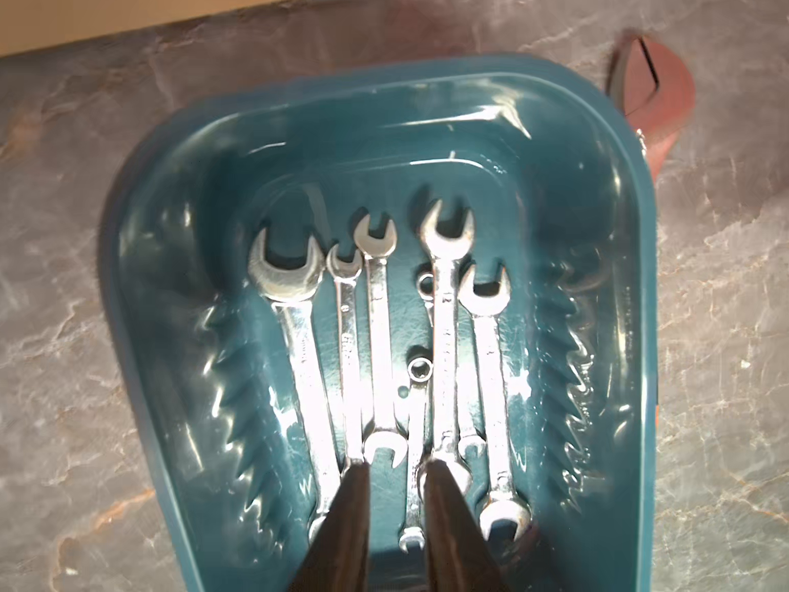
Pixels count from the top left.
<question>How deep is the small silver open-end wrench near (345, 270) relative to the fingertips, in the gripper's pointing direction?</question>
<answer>Along where the gripper points, the separation between its tips and the small silver open-end wrench near (345, 270) is 8.6 cm.</answer>
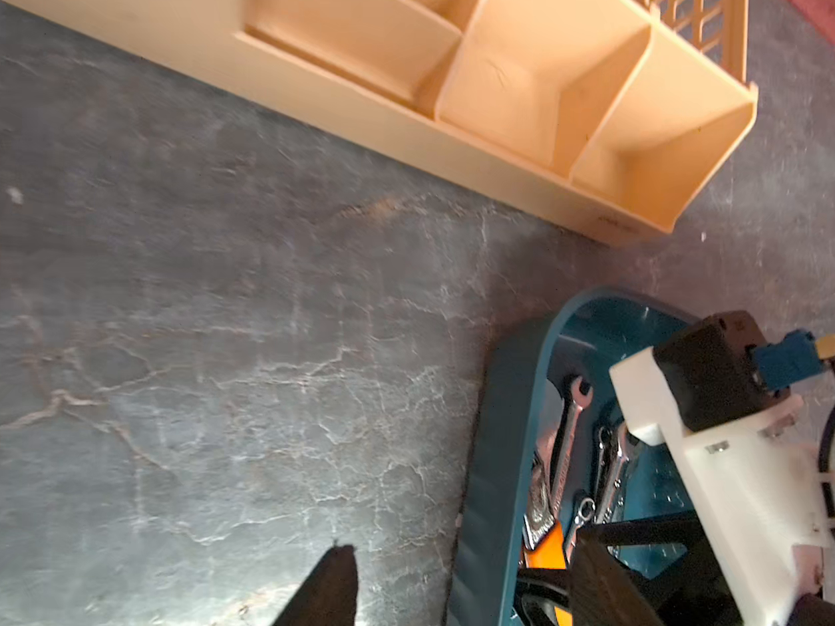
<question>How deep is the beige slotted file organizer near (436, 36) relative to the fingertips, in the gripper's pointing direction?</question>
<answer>Along where the gripper points, the separation between its tips and the beige slotted file organizer near (436, 36) is 15.4 cm.</answer>
